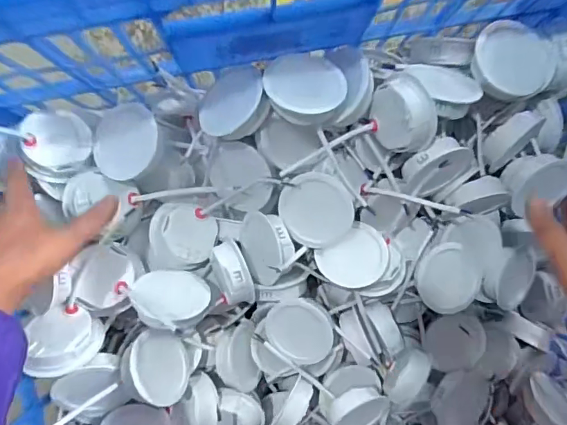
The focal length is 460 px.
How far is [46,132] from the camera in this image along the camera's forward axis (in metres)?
0.445

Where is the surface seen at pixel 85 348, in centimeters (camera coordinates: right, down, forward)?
(-17.8, 12.4, 41.9)

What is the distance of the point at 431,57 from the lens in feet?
1.463

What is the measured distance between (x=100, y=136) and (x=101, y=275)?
0.440 feet

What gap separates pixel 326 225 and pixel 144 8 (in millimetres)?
229

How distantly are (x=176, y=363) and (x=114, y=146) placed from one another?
0.221 m

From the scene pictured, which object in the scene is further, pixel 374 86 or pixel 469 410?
pixel 469 410

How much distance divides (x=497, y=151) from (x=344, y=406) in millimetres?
300

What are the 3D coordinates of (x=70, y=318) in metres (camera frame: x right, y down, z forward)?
(-0.193, 0.097, 0.426)

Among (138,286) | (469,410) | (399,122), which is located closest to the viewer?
(399,122)

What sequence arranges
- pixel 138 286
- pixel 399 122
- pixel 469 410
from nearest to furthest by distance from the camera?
1. pixel 399 122
2. pixel 138 286
3. pixel 469 410

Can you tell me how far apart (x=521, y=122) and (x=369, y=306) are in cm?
24.5

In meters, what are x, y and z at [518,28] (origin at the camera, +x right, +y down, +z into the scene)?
(0.217, -0.170, 0.423)

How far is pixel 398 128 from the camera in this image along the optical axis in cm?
41.0

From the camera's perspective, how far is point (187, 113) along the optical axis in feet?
1.593

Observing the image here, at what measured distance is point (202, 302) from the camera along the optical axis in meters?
0.448

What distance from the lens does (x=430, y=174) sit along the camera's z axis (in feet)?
1.438

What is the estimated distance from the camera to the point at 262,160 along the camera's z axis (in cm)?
44.9

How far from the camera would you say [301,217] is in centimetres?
44.0

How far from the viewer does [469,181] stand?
0.465 metres

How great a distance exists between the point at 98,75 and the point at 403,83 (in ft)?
0.868

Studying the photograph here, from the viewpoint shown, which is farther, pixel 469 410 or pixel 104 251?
pixel 469 410
